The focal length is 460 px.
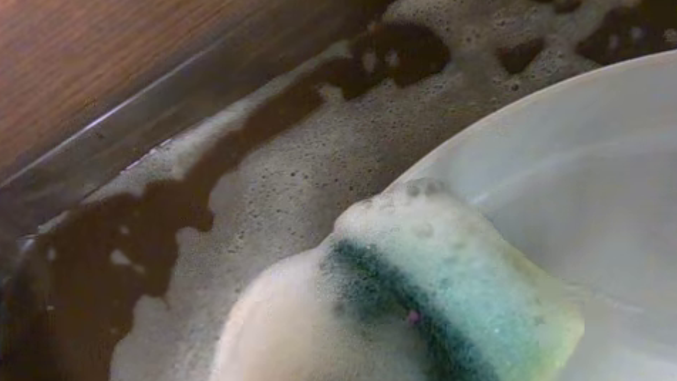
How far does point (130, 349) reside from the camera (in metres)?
0.113

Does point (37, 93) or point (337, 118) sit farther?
point (37, 93)

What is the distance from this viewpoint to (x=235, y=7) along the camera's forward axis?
0.149m

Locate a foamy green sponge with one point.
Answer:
[455, 314]

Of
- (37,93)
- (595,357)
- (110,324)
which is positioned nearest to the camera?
(595,357)

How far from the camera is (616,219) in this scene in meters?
0.098

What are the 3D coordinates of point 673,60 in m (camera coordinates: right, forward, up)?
(0.071, 0.095, 0.028)

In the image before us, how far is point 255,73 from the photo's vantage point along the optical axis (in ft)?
0.438

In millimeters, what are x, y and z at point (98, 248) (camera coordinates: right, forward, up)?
(-62, 121, -15)

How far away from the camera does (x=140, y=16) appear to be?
164 mm

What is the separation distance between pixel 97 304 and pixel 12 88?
0.361 feet

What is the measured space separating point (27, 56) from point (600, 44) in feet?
0.632

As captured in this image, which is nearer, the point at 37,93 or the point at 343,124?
the point at 343,124

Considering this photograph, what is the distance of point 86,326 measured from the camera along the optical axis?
0.386 feet

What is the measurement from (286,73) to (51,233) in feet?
0.252

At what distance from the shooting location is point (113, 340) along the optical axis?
4.52 inches

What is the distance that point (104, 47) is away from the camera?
0.167 metres

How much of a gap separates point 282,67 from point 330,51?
0.014m
